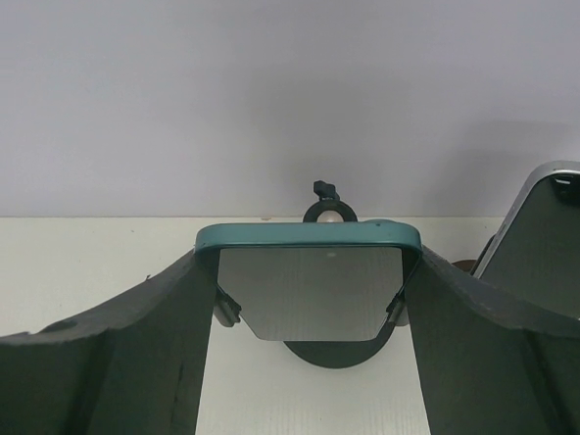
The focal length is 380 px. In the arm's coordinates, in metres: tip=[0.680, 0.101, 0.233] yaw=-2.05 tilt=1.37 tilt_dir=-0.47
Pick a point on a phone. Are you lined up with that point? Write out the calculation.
Phone: pixel (555, 254)
Going straight down, the gripper lands at: (311, 250)
Error right in the image ≈ 0.128 m
Error up in the image ≈ 0.017 m
Image right, in the arm's axes = (cos(yaw), sin(yaw)) = (cos(-2.05), sin(-2.05)) = (-0.461, -0.887)
Image up, in the arm's axes = (-sin(yaw), cos(yaw)) = (0.887, -0.461)
Move = error right × image right + error up × image up = 0.128 × (-0.461, -0.887) + 0.017 × (0.887, -0.461) = (-0.044, -0.121) m
Goal = tip + move = (0.680, 0.101) + (-0.044, -0.121) = (0.636, -0.020) m
Distance to move = √((-0.044)² + (-0.121)²) = 0.129 m
Lined up (within 0.02 m)? 0.129 ≥ 0.02, so no
